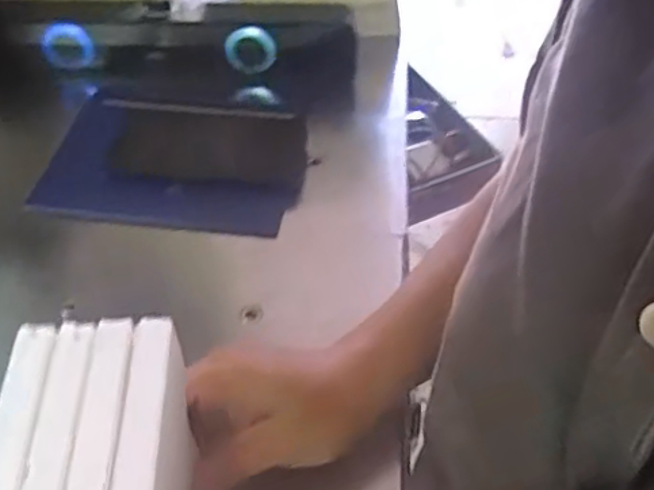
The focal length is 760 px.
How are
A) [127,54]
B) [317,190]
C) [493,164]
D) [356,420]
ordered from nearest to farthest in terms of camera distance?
1. [356,420]
2. [317,190]
3. [127,54]
4. [493,164]

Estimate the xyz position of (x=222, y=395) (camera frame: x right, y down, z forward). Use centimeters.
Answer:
(-5.7, 8.2, 41.6)

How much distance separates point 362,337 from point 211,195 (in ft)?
0.743

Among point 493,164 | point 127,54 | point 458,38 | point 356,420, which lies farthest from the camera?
point 458,38

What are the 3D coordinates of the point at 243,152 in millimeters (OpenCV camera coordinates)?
(-72, -80, 660)

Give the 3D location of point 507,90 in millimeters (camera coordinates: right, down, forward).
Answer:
(440, -378, 1871)

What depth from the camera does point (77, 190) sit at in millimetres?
621

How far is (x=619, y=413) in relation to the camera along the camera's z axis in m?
0.209

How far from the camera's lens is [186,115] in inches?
27.67

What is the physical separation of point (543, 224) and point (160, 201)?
41.5 centimetres

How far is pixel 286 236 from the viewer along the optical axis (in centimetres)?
60.7

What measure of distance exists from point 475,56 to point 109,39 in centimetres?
144.0

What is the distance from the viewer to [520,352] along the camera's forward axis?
253 millimetres

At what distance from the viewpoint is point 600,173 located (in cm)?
24.1

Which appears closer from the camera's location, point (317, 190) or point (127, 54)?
point (317, 190)

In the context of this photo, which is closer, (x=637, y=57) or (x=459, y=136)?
(x=637, y=57)

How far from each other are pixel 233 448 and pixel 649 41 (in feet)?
0.971

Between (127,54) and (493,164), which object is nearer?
(127,54)

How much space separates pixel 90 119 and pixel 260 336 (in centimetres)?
28.3

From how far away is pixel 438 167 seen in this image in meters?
0.857

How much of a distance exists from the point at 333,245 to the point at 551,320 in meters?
0.370

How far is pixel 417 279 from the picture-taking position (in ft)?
1.549

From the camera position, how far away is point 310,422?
42.3 cm
